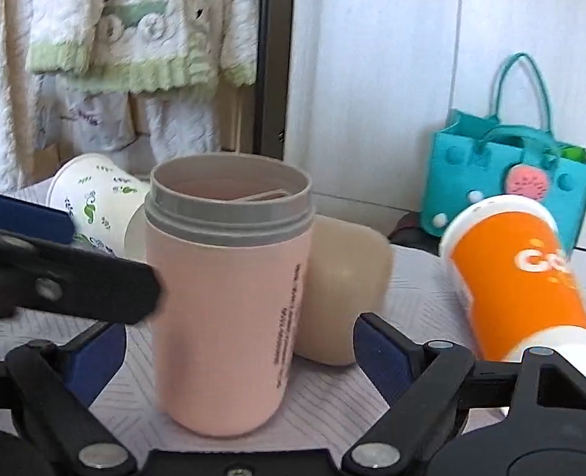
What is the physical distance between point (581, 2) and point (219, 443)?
1.00m

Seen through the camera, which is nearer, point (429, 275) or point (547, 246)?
point (547, 246)

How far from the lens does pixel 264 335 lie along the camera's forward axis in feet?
0.54

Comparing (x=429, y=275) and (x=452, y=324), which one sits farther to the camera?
(x=429, y=275)

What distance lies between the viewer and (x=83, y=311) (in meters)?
0.10

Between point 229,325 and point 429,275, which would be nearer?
point 229,325

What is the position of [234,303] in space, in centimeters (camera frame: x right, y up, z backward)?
(-1.9, -2.2, -15.2)

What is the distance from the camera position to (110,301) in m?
0.11

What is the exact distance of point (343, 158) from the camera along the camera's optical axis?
0.99m

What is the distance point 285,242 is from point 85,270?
0.07 metres

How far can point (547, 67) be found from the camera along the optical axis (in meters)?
0.79

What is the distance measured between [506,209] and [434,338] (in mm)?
96

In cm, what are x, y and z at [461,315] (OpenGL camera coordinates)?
(11.6, -5.4, -29.9)

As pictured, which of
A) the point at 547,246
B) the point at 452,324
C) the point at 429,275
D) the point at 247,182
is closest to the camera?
the point at 247,182

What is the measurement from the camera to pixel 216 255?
143 millimetres

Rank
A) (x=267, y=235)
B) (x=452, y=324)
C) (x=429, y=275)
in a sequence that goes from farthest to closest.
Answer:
(x=429, y=275), (x=452, y=324), (x=267, y=235)

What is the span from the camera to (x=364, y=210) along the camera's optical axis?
1.03 meters

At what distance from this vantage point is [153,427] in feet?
0.62

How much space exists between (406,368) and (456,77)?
89.2cm

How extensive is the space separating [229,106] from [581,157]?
832mm

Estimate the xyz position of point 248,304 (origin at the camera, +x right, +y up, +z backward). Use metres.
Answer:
(-0.015, -0.022, -0.153)

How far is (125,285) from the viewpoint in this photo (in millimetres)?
109
